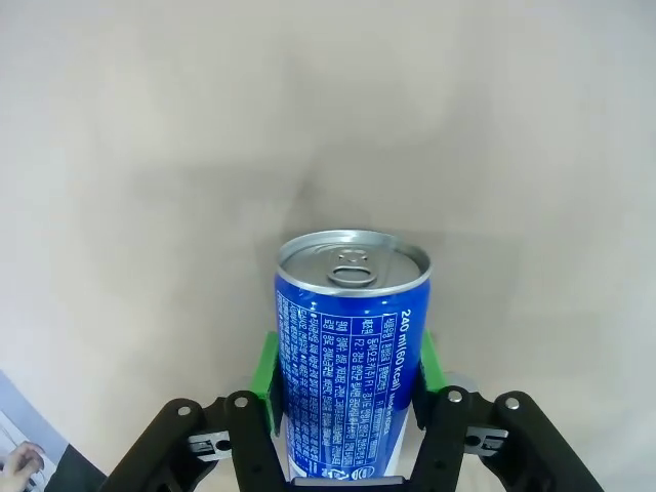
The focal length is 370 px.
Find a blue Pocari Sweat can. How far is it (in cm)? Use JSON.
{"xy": [352, 287], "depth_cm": 10.6}
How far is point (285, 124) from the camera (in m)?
0.134
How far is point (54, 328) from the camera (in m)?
0.195
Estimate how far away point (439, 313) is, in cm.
15.2
